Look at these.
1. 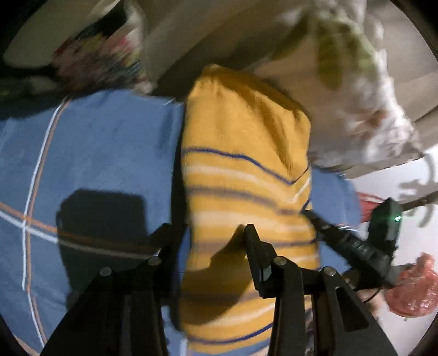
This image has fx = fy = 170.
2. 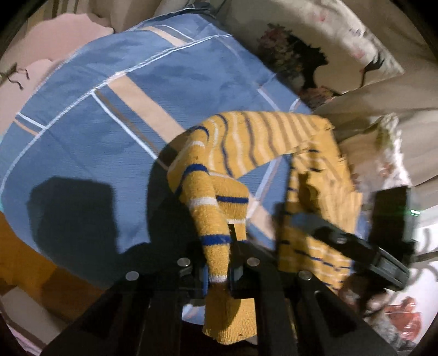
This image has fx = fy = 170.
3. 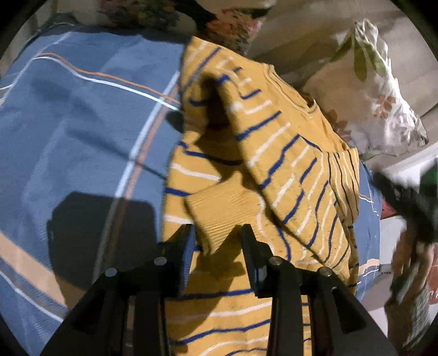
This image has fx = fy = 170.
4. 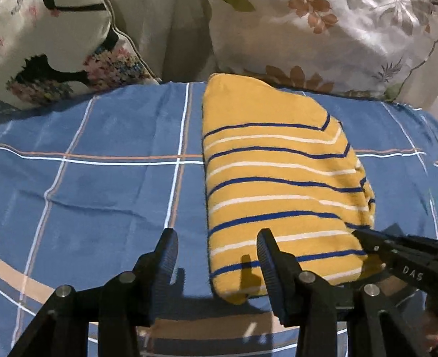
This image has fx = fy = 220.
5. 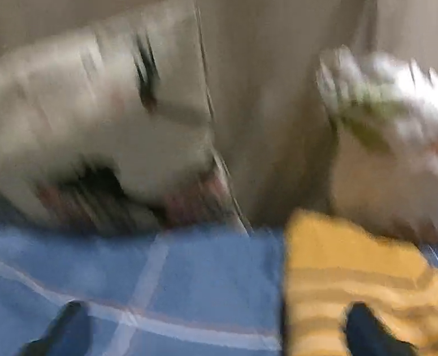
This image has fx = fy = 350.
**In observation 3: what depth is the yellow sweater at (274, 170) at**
Approx. 0.142 meters

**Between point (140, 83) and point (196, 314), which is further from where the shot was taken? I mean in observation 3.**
Point (140, 83)

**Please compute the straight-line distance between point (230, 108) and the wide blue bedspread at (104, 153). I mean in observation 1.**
Approx. 0.129 meters

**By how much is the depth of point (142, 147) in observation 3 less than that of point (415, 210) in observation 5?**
0.298 meters

